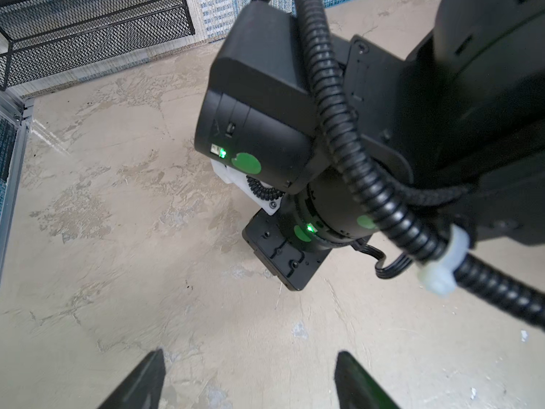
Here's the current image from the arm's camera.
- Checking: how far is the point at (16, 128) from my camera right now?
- Approx. 0.481 m.
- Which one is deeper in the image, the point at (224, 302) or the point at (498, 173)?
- The point at (224, 302).
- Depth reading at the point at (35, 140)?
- Approx. 0.408 m.
